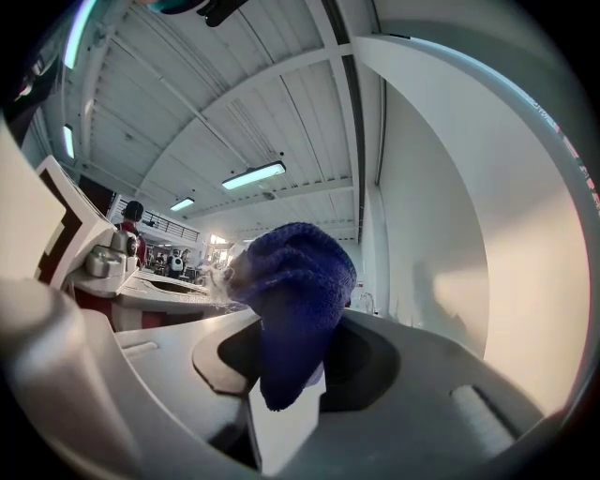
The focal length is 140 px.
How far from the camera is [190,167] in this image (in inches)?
84.56

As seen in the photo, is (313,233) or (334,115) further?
(334,115)

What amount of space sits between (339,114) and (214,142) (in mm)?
1812

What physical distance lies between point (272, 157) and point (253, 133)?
496 mm

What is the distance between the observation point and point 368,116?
3.695 feet

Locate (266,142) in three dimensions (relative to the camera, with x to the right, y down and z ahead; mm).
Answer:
(-481, -1389, 1777)

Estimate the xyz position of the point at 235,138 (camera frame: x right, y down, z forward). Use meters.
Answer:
(-0.931, -1.450, 1.690)

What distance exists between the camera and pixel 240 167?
2.23m

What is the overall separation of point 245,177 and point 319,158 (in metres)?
1.20

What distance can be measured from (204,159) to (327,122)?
6.871 ft

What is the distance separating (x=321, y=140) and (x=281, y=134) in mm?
543

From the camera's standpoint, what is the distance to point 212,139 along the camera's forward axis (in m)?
1.64

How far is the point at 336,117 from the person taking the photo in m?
1.37

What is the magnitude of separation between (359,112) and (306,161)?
1.06 meters

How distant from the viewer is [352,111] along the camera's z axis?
1.25 m

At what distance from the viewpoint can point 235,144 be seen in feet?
5.91

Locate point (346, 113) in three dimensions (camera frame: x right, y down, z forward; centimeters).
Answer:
(54.0, -145.7, 129.1)

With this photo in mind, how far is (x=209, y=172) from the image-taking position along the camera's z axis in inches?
91.98

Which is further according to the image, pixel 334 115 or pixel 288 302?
pixel 334 115

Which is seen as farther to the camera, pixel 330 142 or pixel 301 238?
pixel 330 142

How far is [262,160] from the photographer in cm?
211.7
